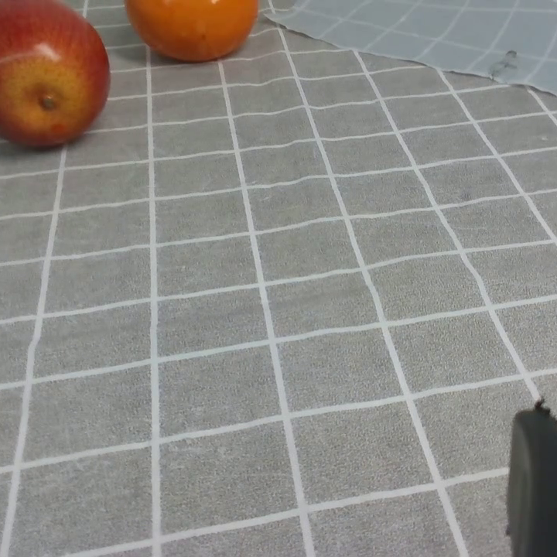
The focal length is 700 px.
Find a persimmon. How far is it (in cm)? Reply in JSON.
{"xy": [193, 27], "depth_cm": 45.4}
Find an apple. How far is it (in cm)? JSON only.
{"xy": [32, 73], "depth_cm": 36.0}
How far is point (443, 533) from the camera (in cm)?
22.8
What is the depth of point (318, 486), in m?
0.241
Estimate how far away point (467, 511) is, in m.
0.233
